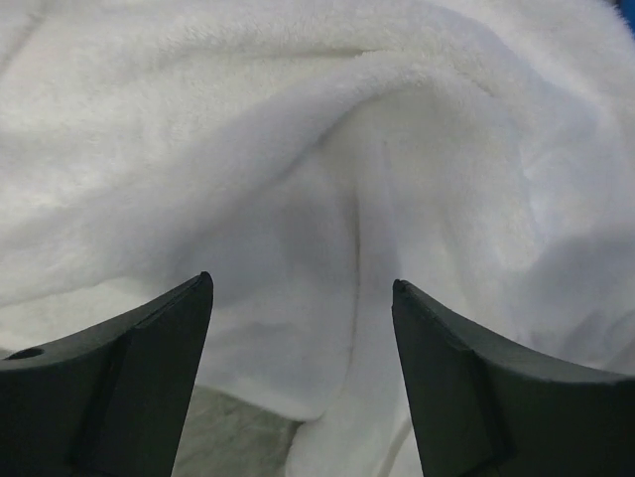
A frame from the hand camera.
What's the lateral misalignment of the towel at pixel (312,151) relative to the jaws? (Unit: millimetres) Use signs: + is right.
3
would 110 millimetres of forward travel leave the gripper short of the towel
no
